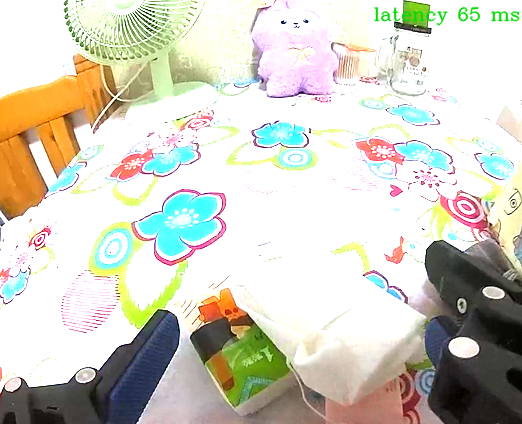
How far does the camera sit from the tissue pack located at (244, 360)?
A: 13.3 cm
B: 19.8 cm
A

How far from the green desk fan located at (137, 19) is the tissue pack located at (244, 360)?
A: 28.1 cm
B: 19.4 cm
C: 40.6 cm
C

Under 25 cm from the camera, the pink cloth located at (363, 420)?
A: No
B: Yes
B

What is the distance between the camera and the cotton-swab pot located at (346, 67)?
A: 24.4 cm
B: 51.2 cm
B

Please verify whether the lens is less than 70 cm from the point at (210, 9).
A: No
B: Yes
B

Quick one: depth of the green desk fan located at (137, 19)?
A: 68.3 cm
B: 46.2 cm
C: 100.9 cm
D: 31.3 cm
D

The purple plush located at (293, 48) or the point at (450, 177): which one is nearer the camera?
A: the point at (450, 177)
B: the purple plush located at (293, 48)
A

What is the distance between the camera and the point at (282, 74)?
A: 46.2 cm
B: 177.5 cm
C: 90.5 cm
A

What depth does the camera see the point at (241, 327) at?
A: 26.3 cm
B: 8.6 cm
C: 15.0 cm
C

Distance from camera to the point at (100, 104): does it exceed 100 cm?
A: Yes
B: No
B

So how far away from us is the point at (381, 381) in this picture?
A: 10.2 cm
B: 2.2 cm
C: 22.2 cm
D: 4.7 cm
A

